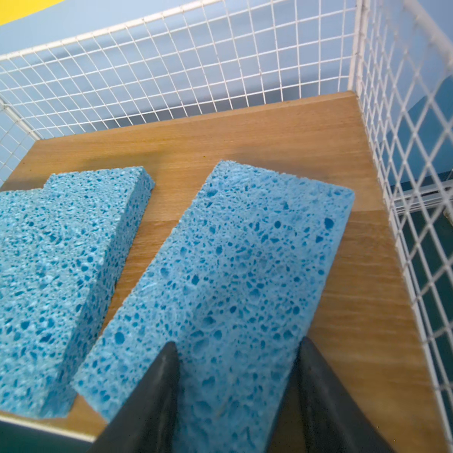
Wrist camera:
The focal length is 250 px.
measured fingertip distance to the blue sponge near x=227, y=293:
2 centimetres.
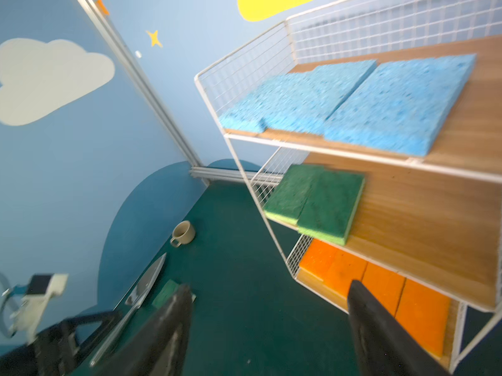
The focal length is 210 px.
measured fingertip distance to the blue sponge near x=392, y=116:
15 centimetres.
